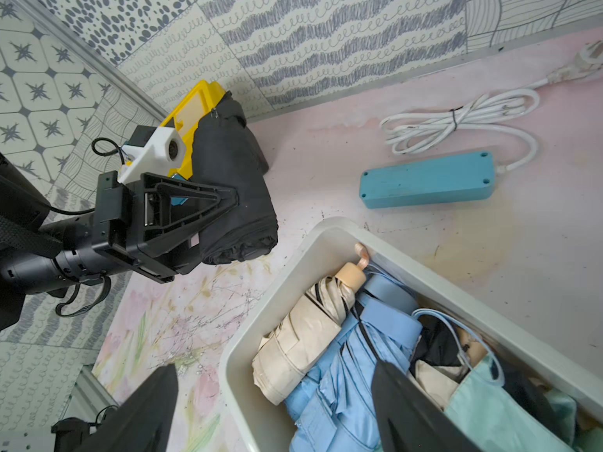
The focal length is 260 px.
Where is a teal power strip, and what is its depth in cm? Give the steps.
Position in the image: (455, 178)
Opposite edges: (424, 160), (429, 203)
Apparent size = √((429 - 424)² + (203 - 160)²) = 43 px
Real size ≈ 5.6 cm
Depth = focal length · real size / apparent size = 260 · 5.6 / 43 = 33.9 cm
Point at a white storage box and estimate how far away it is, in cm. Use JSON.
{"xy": [325, 250], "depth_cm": 29.7}
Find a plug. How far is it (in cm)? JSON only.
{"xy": [580, 69], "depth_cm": 31.1}
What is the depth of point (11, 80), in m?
0.598
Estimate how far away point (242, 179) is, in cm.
22.7
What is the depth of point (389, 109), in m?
0.468
